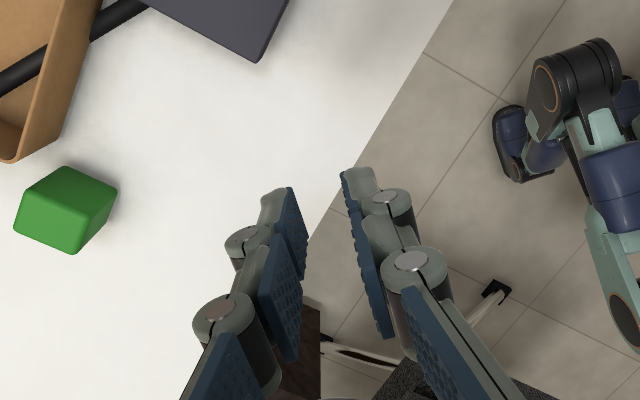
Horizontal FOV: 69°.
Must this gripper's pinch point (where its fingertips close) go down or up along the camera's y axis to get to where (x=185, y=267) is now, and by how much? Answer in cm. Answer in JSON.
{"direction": "down", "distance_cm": 5.2}

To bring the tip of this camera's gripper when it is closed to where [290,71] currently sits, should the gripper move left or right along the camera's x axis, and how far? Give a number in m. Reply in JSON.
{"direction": "left", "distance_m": 0.025}

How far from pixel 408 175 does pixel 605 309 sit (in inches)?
29.25

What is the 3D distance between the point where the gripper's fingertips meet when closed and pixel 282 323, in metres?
0.054

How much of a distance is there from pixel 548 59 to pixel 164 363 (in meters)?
0.676

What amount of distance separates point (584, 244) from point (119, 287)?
1.248 meters

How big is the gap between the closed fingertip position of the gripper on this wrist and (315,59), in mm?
220

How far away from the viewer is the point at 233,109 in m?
0.372

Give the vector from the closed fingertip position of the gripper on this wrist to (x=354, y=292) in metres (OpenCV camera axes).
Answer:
(0.098, 0.257, 1.168)

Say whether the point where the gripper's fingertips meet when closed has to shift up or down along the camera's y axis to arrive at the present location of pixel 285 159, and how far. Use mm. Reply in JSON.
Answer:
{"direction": "up", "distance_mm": 44}

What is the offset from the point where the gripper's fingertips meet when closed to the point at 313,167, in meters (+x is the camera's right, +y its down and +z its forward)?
(-0.007, -0.038, 0.220)

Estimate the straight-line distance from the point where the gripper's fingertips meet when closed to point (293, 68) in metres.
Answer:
0.220

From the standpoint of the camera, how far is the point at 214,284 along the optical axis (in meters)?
0.437

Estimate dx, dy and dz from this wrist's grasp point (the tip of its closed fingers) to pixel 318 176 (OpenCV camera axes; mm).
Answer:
(-3, -30, 223)

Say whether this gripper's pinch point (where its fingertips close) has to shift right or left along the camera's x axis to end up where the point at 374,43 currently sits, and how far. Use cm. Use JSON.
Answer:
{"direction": "right", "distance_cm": 4.0}

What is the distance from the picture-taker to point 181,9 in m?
0.301

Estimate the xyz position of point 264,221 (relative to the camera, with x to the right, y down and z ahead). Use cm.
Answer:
(-1.9, 0.7, 16.1)

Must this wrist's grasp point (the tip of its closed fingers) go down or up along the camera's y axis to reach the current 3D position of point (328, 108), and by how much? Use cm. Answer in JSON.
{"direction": "up", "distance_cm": 8.4}

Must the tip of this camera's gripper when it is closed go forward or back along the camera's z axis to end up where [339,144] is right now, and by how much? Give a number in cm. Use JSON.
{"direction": "forward", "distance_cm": 21.2}

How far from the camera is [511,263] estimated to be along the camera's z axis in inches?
51.37
